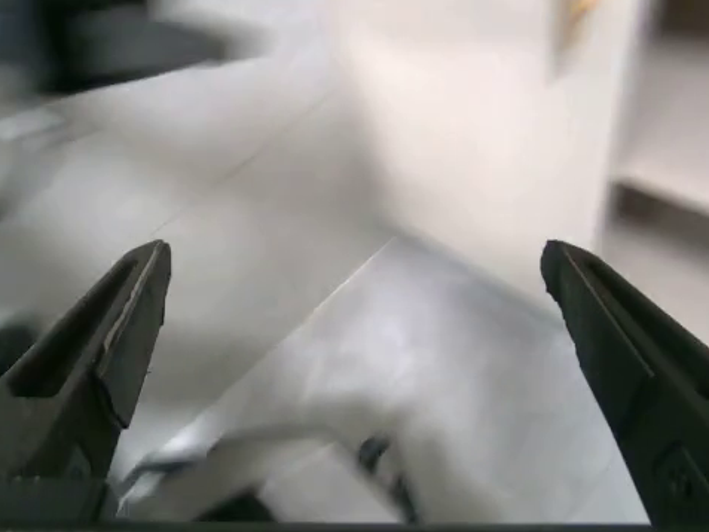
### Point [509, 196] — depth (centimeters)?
About 63.0 centimeters from the camera.

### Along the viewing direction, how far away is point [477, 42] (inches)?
It's roughly 19.4 inches from the lens.

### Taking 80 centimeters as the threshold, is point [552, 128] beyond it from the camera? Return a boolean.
false

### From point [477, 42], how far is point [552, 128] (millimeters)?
I get 114 millimeters.

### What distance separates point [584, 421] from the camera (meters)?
Around 0.753 meters.

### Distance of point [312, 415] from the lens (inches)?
That's 34.7 inches.

